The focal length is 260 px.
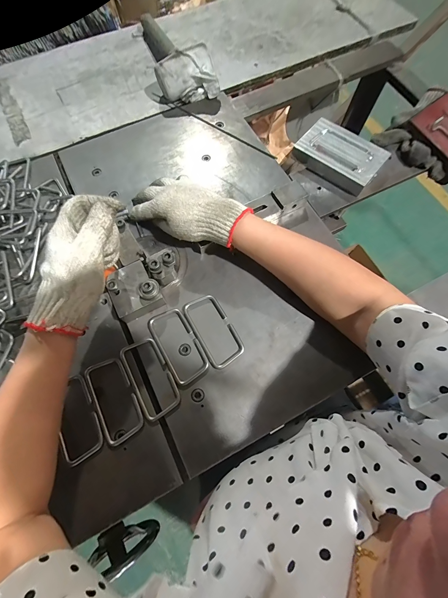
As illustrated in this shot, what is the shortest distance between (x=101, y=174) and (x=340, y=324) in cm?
47.9

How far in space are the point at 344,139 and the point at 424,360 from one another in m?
0.412

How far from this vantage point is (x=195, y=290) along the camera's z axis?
399mm

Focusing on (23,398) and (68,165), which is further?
(68,165)

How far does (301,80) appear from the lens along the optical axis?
23.54 inches

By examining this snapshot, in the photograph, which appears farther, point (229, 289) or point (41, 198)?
point (41, 198)

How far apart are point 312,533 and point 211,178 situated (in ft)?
1.608

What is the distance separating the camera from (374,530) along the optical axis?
8.56 inches

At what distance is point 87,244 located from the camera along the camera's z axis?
0.270 meters

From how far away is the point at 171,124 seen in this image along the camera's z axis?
513mm

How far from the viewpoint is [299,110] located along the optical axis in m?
0.691

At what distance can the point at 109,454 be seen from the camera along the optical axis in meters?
0.326

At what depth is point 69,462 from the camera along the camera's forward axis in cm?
32.3

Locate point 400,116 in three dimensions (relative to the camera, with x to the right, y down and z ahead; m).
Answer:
(0.342, -0.353, 0.508)

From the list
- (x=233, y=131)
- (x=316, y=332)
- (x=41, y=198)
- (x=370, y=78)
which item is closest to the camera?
(x=316, y=332)

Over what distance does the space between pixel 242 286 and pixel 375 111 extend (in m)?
0.811

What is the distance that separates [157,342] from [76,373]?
11.4cm

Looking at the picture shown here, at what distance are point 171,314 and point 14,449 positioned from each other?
22.0 centimetres

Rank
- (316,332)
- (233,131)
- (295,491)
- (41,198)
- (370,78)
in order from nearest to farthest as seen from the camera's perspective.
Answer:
(295,491) < (316,332) < (41,198) < (233,131) < (370,78)

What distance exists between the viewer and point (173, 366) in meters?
0.361

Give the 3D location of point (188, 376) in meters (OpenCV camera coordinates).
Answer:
(-0.048, 0.105, 0.356)

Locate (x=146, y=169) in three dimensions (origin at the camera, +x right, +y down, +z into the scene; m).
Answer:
(-0.141, -0.235, 0.475)
